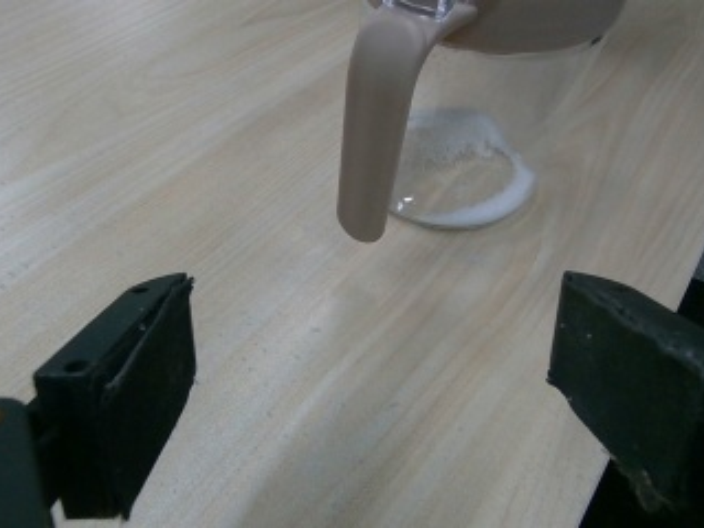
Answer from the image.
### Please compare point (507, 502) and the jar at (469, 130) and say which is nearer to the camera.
That would be point (507, 502).

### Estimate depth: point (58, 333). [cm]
15.7 cm from the camera.

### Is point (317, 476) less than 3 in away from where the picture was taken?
No

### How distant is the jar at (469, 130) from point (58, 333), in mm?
Roughly 154 mm.

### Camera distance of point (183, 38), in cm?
About 26.9 cm.

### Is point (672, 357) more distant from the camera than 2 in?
Yes

